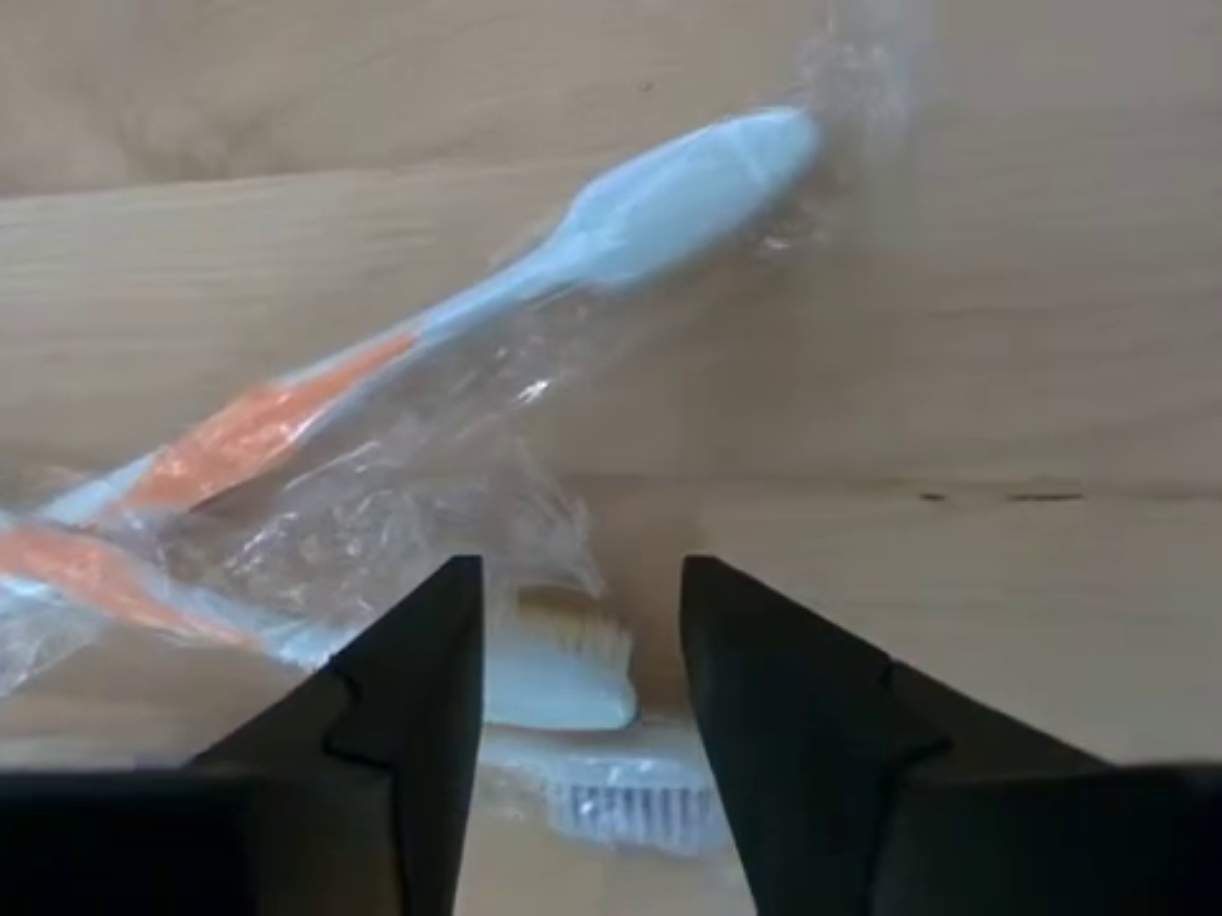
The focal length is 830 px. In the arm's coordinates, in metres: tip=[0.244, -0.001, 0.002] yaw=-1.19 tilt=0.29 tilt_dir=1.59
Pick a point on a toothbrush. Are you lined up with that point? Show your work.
Toothbrush: pixel (625, 784)
Where the gripper would land: (613, 554)
Gap right in the image: about 0.004 m
Gap up in the image: about -0.036 m
Image right, in the arm's axes = (cos(yaw), sin(yaw)) = (cos(-1.19), sin(-1.19)) = (0.372, -0.928)
Image up, in the arm's axes = (-sin(yaw), cos(yaw)) = (0.928, 0.372)
Move = gap right * image right + gap up * image up = 0.004 * (0.372, -0.928) + (-0.036) * (0.928, 0.372) = (-0.032, -0.017) m
Goal = tip + move = (0.244, -0.001) + (-0.032, -0.017) = (0.212, -0.018) m
Distance to move = sqrt((-0.032)^2 + (-0.017)^2) = 0.036 m
Lined up (within 0.02 m)? 0.036 >= 0.02, so no
